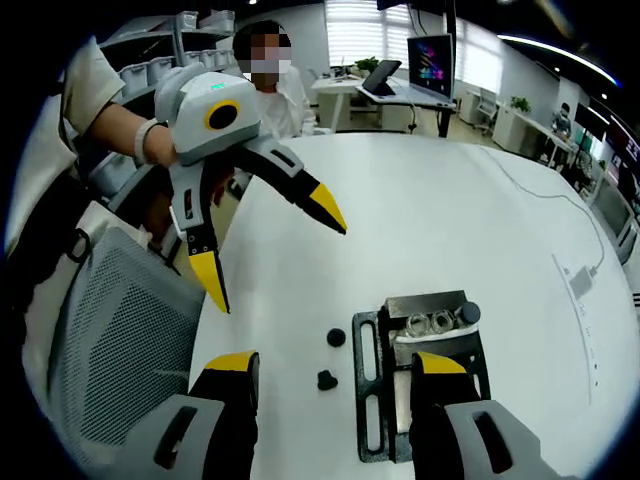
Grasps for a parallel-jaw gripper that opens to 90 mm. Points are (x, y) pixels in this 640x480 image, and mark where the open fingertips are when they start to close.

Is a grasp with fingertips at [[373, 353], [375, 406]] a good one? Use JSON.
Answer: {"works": false, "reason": "misses"}

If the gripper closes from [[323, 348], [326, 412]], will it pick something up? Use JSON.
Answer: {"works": true}

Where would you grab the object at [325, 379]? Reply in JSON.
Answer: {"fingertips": [[311, 397], [341, 366]]}

